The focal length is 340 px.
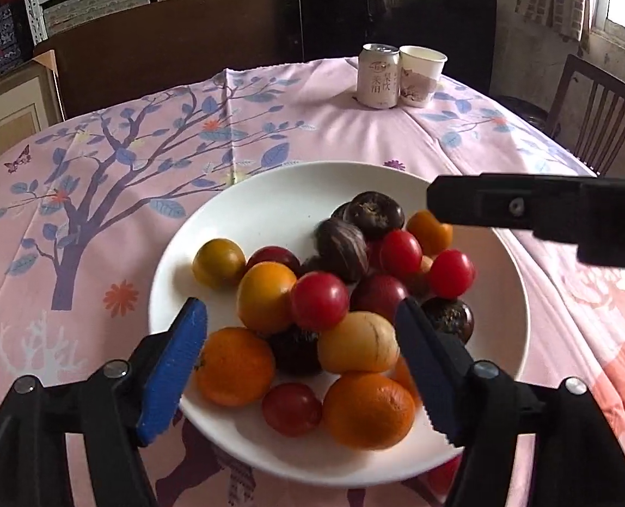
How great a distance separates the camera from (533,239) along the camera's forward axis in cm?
27.9

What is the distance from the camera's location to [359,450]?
0.159 m

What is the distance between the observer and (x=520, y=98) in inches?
49.27

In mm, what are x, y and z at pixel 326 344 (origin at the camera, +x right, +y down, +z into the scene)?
(7, 45, 162)

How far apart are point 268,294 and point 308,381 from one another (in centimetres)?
6.1

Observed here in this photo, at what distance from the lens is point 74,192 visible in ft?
1.069

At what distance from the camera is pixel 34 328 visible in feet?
0.672

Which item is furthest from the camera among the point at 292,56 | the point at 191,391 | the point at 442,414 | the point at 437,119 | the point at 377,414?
the point at 292,56

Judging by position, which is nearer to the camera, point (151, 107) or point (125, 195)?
point (125, 195)

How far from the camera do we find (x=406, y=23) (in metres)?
1.025

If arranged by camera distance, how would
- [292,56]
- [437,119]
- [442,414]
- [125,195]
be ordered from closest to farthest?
[442,414], [125,195], [437,119], [292,56]

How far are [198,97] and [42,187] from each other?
0.280 m

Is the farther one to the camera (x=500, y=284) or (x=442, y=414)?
(x=500, y=284)

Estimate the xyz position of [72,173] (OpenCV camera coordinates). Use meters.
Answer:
(-0.317, -0.098, 0.350)

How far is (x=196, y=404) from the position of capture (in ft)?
0.527

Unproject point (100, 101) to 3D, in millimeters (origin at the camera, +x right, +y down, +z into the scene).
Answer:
(-720, -500, 884)

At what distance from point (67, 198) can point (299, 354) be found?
0.336 m

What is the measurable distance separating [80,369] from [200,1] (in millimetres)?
1115

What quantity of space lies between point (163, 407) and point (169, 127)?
0.446 metres

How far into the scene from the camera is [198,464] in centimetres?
16.2

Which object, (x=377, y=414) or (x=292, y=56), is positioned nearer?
(x=377, y=414)

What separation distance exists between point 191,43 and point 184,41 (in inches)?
1.04

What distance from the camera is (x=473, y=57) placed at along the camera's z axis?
119.7cm
